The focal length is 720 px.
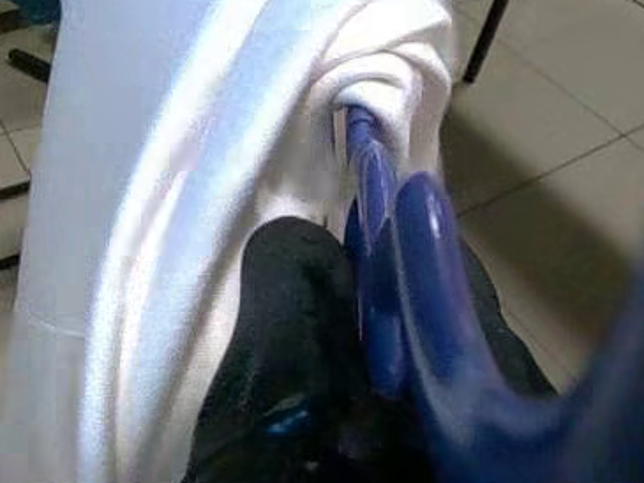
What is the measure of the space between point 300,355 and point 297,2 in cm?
7.2

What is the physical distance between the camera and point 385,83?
110 mm

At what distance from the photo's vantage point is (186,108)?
0.387 ft

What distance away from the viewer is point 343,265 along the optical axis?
0.267ft

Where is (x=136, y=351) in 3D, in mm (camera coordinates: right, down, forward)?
(-25, 15, 98)

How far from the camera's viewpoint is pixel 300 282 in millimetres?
75

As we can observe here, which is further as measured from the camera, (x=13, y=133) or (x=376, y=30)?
(x=13, y=133)

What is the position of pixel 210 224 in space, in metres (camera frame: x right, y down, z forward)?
(-0.016, -0.003, 0.100)

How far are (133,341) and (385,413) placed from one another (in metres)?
0.04

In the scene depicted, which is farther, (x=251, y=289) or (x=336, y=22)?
(x=336, y=22)

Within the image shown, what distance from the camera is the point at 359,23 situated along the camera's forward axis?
0.370 ft

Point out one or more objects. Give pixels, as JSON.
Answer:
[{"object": "blue hanger", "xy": [392, 260]}]

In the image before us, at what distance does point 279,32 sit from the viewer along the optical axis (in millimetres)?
115

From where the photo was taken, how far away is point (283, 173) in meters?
0.11

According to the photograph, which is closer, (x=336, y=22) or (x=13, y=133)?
(x=336, y=22)

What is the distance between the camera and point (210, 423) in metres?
0.07

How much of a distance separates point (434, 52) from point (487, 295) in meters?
0.06
